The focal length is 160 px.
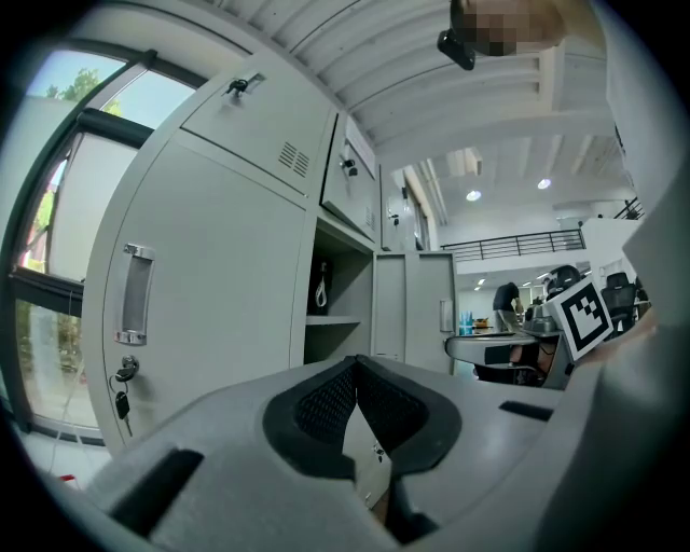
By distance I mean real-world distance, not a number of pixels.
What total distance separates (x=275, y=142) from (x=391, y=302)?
0.51m

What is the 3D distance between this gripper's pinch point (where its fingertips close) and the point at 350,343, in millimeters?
451

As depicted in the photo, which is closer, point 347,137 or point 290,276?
point 290,276

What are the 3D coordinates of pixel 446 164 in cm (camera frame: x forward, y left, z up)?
(345.0, -261.7, 298.1)

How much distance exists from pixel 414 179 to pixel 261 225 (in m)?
4.85

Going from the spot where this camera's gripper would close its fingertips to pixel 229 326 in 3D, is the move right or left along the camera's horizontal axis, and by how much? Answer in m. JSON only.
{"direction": "left", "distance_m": 0.167}

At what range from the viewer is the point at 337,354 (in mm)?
546

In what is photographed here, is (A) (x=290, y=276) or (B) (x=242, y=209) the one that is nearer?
(B) (x=242, y=209)

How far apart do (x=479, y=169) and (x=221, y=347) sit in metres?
5.68

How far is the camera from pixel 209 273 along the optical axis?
0.560ft

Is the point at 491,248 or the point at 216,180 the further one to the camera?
the point at 491,248

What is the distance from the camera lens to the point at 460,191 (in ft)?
14.00

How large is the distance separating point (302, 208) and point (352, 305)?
357mm

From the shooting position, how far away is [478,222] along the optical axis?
4566 mm

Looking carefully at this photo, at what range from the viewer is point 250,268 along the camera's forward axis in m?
0.22

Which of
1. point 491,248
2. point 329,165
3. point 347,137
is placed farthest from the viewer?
point 491,248

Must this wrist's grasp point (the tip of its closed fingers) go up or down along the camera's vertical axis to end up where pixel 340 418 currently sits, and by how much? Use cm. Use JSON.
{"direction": "down", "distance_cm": 3.1}

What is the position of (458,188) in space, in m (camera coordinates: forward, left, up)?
(4.159, -3.440, 2.753)

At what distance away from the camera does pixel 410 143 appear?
1.28 m

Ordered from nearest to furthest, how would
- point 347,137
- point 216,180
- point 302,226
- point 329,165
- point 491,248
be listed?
point 216,180 → point 302,226 → point 329,165 → point 347,137 → point 491,248

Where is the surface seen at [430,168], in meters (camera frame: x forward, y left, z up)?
(3.638, -2.203, 2.886)

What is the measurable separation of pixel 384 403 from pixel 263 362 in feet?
0.71

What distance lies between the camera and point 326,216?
13.79 inches

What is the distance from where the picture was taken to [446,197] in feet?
15.34

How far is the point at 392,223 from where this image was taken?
0.65 meters

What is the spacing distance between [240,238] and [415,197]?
543.7cm

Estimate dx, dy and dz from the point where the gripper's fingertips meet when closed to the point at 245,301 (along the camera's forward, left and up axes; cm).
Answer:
(9.6, 15.3, 1.8)
